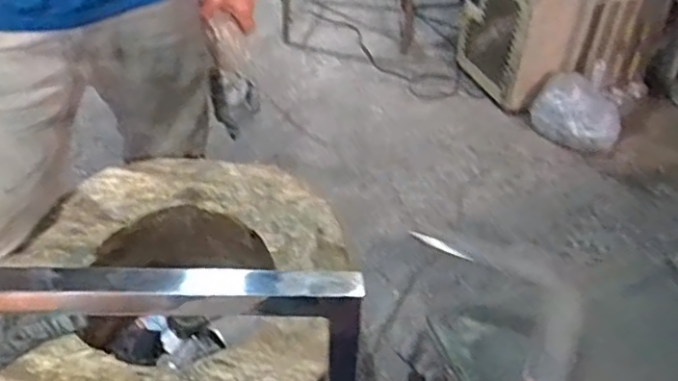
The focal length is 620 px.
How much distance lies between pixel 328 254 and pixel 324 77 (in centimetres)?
120.2

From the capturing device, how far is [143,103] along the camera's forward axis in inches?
41.80

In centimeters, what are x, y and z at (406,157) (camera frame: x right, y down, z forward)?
(19.8, -9.7, 180.0)

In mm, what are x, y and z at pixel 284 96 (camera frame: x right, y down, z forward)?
(-176, -305, 2030)

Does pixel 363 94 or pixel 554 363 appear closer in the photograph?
pixel 554 363

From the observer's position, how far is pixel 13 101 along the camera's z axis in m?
0.894

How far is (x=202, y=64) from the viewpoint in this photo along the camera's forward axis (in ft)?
3.533

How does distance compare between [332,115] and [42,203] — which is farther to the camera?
[332,115]

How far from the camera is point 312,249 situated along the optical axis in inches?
40.51

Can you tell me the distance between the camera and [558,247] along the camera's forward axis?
5.043ft

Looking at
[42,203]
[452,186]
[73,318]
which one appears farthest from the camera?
[452,186]

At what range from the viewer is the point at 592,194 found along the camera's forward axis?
1640mm

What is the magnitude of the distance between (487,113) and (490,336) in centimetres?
101.6

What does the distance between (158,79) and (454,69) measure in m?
1.345

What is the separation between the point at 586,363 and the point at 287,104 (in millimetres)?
1191

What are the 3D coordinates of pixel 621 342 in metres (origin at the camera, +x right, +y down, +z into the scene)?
(0.516, 0.279, 1.108)

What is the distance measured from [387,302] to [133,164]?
64.4 cm

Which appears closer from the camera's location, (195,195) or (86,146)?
(195,195)

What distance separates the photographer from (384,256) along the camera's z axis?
152.7 centimetres

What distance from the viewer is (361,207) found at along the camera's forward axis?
1649 millimetres

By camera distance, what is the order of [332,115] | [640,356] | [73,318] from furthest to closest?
[332,115], [640,356], [73,318]

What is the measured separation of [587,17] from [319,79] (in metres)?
0.866

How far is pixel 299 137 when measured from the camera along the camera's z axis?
1798mm
